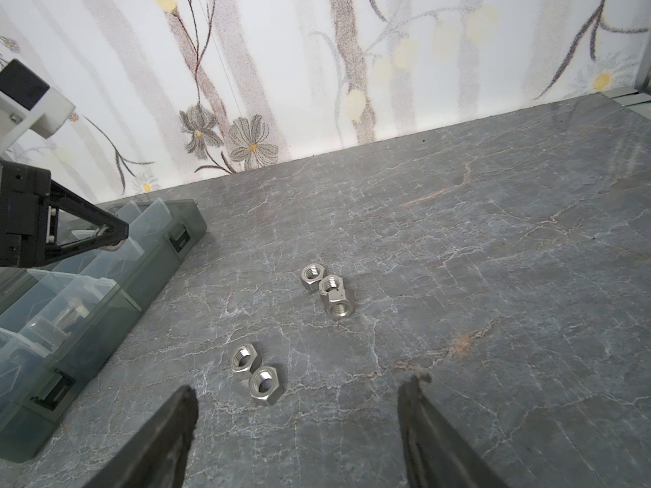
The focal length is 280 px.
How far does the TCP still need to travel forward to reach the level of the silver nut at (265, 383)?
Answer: 9.9cm.
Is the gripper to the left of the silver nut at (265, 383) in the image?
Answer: Nope.
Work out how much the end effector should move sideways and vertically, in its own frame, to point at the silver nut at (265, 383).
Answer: 2.2cm left, 11.4cm down.
